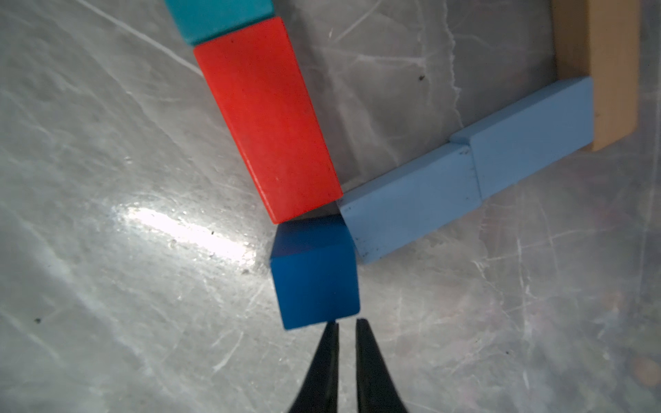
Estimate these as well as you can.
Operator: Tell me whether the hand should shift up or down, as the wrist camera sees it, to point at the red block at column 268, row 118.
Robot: Up.
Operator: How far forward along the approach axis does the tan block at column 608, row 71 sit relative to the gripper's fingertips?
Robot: About 5.2 cm.
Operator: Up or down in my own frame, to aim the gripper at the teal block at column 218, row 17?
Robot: Up.
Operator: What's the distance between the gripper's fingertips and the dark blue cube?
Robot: About 3.2 cm.
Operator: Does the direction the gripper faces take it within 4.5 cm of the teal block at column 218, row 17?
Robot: No.
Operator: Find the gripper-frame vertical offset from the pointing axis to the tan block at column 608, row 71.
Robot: Up 9.1 cm.
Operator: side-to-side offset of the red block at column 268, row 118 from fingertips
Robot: Left 2.8 cm.
